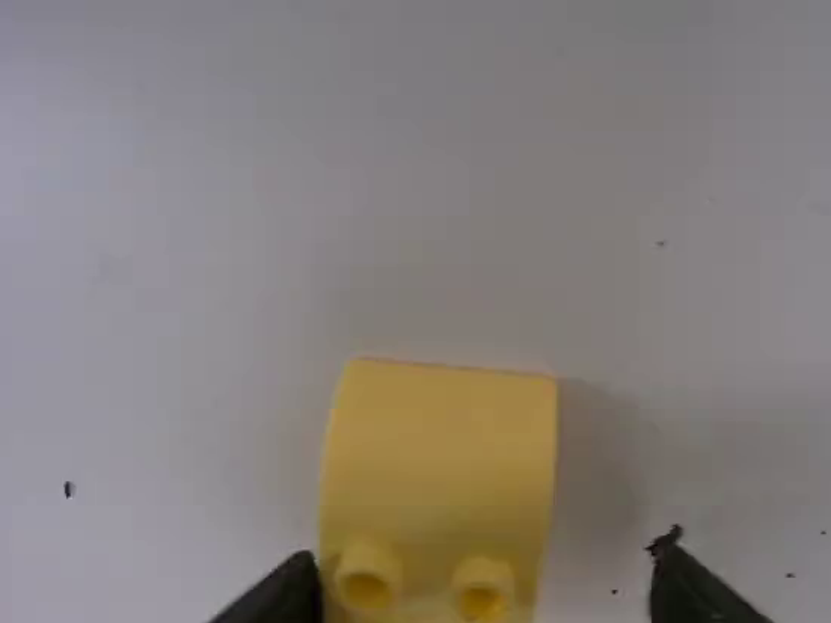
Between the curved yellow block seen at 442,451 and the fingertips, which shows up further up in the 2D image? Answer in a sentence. In the 2D image, the curved yellow block seen at 442,451 appears further up.
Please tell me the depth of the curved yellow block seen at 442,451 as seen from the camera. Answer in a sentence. I'd say 80 millimeters.
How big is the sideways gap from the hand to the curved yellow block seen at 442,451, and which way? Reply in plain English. 6 millimeters left to line up with the curved yellow block seen at 442,451.
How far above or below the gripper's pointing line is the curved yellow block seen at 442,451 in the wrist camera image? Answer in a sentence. Offset is 27 millimeters up.
